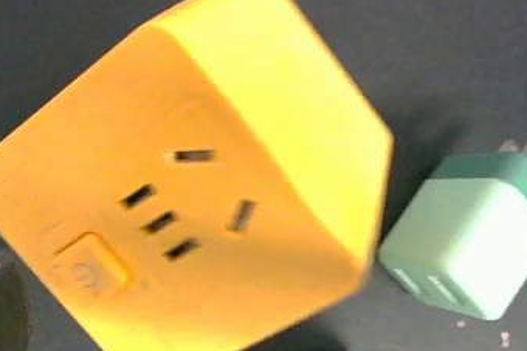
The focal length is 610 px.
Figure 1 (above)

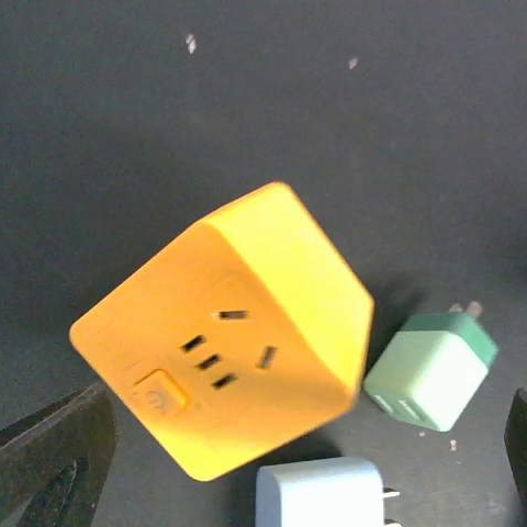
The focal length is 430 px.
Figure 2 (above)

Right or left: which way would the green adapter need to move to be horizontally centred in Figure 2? left
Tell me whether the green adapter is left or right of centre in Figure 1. right
